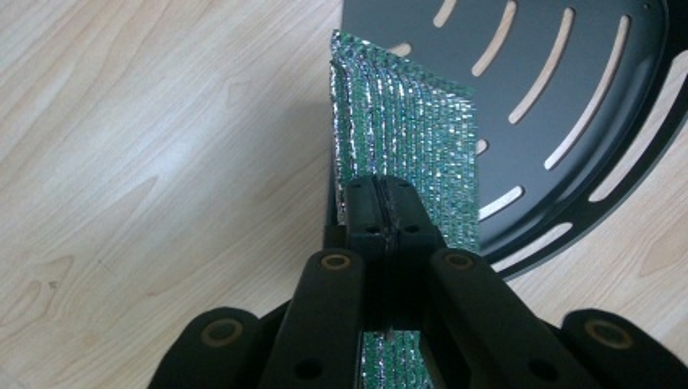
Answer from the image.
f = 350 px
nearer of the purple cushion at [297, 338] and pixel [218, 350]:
not in view
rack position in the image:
[568, 98]
